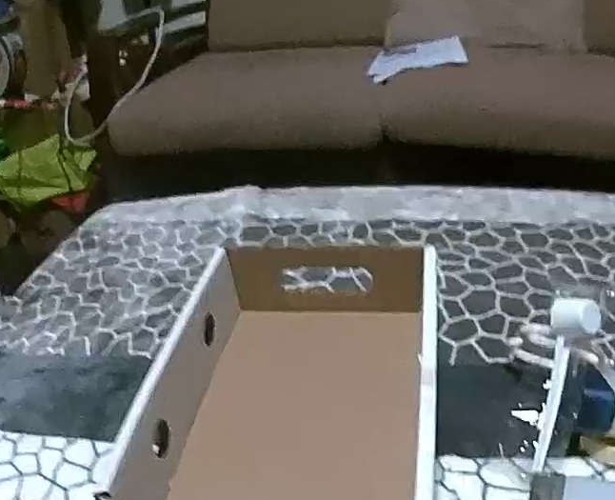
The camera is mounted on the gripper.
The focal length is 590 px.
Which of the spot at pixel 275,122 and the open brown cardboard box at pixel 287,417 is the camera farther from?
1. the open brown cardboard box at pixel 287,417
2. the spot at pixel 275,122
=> 2.
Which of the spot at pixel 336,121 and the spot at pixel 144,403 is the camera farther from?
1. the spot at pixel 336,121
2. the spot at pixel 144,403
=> 1.
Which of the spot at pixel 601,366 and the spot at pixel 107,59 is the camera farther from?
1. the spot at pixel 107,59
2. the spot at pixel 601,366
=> 1.
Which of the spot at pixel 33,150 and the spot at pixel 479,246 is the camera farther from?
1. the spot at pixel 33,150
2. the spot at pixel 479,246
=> 1.
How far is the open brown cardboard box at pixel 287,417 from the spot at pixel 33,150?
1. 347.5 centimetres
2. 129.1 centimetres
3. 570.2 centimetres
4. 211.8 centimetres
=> 2.
